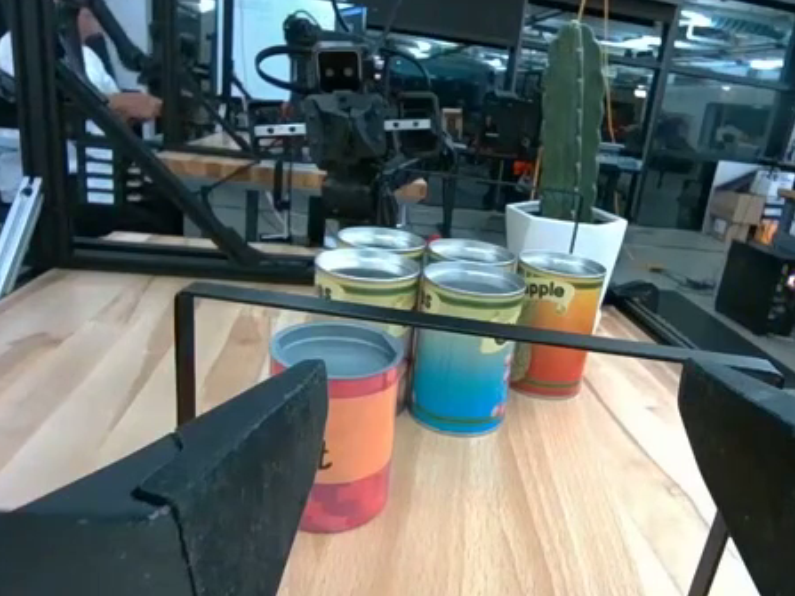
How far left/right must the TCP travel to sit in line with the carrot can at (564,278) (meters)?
Measured sideways from the fingers, the position of the carrot can at (564,278) is 0.063 m right.

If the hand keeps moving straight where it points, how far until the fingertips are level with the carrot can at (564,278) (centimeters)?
The forward offset of the carrot can at (564,278) from the gripper's fingertips along the approach axis is 30.4 cm.

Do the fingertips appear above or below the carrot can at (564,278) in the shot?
The fingertips appear below the carrot can at (564,278) in the shot.

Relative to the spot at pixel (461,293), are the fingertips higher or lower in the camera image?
The fingertips are lower in the camera image.

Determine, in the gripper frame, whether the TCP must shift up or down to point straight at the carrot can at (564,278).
In the gripper's own frame, pointing straight at the carrot can at (564,278) requires the gripper to move down.

